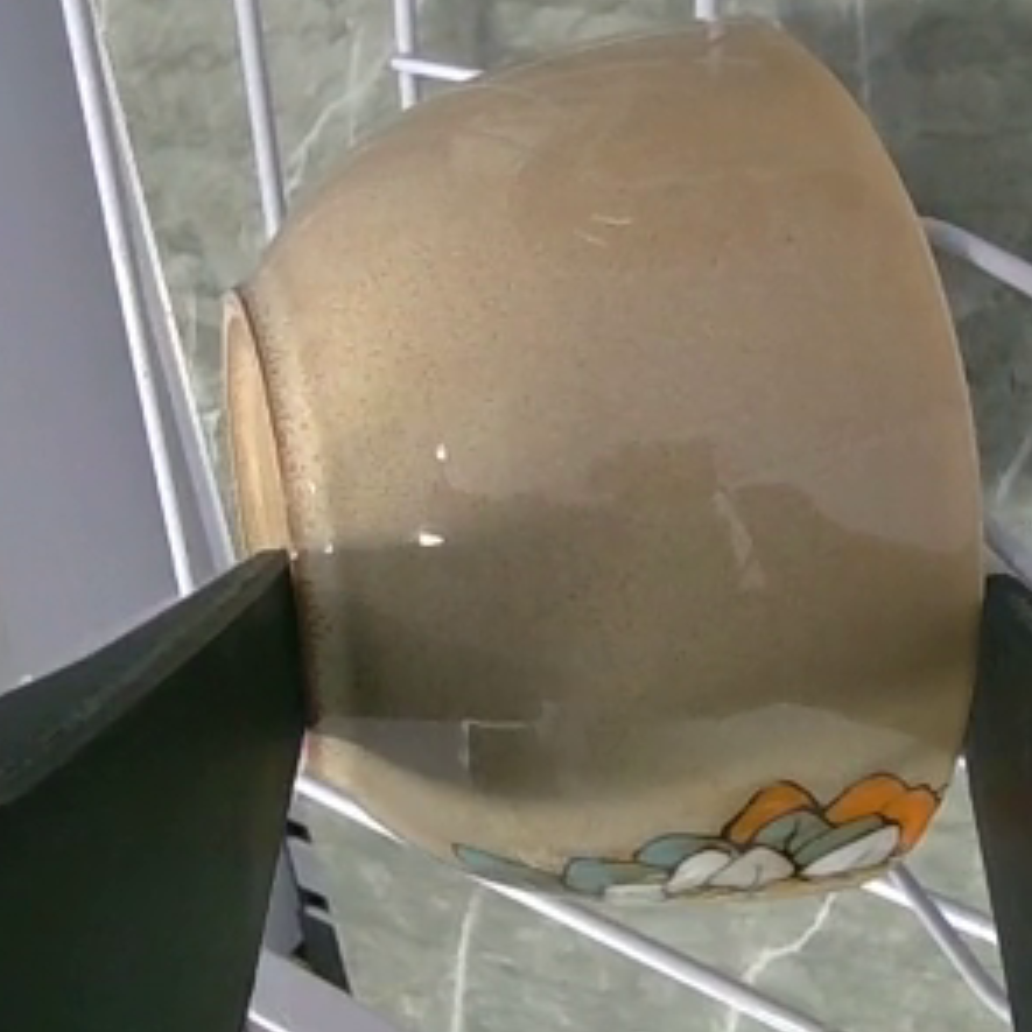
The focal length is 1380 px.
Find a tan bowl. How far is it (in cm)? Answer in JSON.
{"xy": [599, 460], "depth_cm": 13.0}
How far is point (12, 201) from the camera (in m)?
0.349
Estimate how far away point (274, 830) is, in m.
0.134
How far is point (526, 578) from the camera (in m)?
0.132
